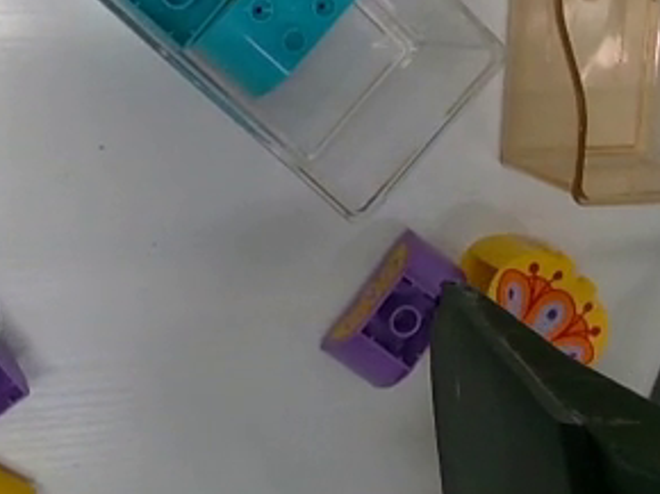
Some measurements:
distance from camera to the spot at pixel (x=10, y=442)? Use cm.

About 35.8 centimeters.

Range to the spot at pixel (x=592, y=33)? Use cm.

About 39.1 centimeters.

How far away from the viewer does the spot at pixel (x=190, y=256) sit? Use cm.

About 36.2 centimeters.

Estimate the distance from the camera to the spot at pixel (x=449, y=187). Use cm.

About 38.9 centimeters.

How far from the camera would you say the spot at pixel (x=103, y=349) is? Use cm.

About 36.0 centimeters.

